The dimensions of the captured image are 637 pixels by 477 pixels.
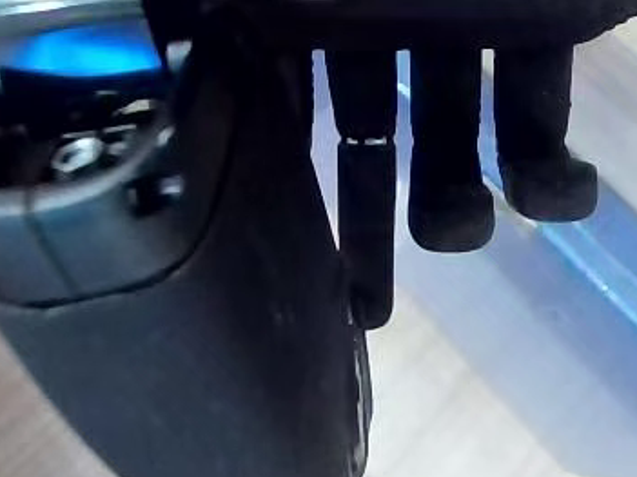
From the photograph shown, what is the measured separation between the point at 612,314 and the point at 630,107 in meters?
0.070

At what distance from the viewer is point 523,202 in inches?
4.87

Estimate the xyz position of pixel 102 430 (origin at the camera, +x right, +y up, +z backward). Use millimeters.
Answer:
(-26, -23, -73)

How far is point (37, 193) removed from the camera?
0.050 m

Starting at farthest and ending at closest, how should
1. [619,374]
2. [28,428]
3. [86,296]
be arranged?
1. [28,428]
2. [619,374]
3. [86,296]

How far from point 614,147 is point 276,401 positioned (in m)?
0.165

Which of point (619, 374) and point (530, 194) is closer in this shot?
point (530, 194)

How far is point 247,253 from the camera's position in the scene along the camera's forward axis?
6.3cm

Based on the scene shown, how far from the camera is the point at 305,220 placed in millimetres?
74

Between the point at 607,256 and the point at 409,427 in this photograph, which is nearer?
the point at 607,256

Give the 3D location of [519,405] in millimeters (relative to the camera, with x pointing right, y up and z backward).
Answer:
(147, -121, -404)

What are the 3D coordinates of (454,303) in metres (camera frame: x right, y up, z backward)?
(0.082, -0.039, -0.330)

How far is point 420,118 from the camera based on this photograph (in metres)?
0.121

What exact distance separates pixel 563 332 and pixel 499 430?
0.897 ft

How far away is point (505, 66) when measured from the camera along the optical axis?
0.372 feet

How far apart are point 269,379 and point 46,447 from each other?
1.436ft

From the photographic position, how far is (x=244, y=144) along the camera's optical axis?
0.061 meters

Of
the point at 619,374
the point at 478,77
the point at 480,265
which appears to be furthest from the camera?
the point at 480,265

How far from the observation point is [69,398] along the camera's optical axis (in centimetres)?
6.8

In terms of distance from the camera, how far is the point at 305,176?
7.4 centimetres

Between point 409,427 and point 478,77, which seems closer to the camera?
point 478,77

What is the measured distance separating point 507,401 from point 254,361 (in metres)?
0.445

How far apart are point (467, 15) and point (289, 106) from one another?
0.025 m
